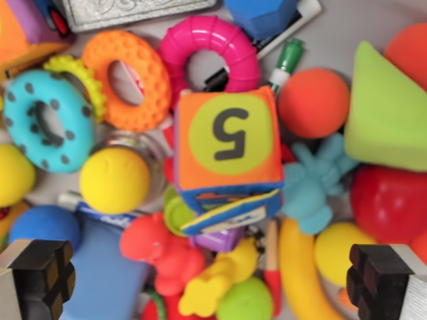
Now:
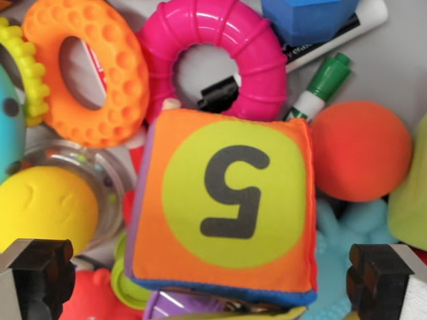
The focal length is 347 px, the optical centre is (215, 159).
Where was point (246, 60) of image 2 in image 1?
[229, 55]
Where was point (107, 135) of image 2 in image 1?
[148, 120]
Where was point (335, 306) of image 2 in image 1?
[319, 214]
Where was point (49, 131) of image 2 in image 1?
[107, 127]
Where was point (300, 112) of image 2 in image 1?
[274, 83]
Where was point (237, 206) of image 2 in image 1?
[233, 142]
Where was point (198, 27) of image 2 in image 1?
[195, 40]
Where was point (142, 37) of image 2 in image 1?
[160, 52]
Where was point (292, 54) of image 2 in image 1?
[260, 45]
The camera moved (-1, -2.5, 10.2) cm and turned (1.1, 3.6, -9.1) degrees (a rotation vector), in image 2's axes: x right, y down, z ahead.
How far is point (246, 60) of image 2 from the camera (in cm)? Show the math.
Same point in image 1: (229, 55)
Lens distortion: small
Without the rotation = (229, 55) rotated by (-1.1, -3.6, 9.1) degrees = (223, 64)
Disparity in x = 223 − 246 = -23 px
Pixels from centre = 223 − 215 = 8 px
Depth = (focal length × move right − pixels from centre × move ahead) ÷ disparity = (347 × (-1) − 8 × 10.2) ÷ (-23) = (-347 − 81.6) ÷ (-23) = -428.6 ÷ (-23) = 18.6 cm
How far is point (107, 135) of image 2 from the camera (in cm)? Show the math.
Same point in image 1: (148, 120)
Lens distortion: small
Without the rotation = (148, 120) rotated by (-1.1, -3.6, 9.1) degrees = (132, 114)
Disparity in x = 132 − 107 = 25 px
Pixels from centre = 132 − 215 = -83 px
Depth = (focal length × move right − pixels from centre × move ahead) ÷ disparity = (347 × (-1) − (-83) × 10.2) ÷ 25 = (-347 − (-846.6)) ÷ 25 = 499.6 ÷ 25 = 20.0 cm
